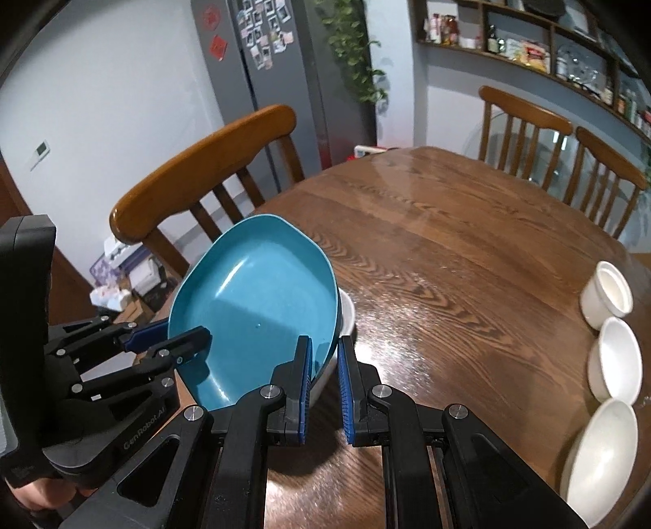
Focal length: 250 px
- Camera distance of pixel 461,245?
- around 301 millimetres
- How long would a straight line from pixel 461,245 to pixel 450,143 be?
- around 1186 millimetres
- Say the depth of pixel 221,227.
- around 1679 millimetres
- Does pixel 475,291 appear deeper in the image than pixel 139,375? (yes/no)
- yes
- Please report the distance between the lens and pixel 127,274.
- around 1205 millimetres
- Pixel 239,283 or pixel 450,143, farther from camera?
- pixel 450,143
- Work out how far pixel 127,274 is from pixel 221,227.
- around 757 millimetres
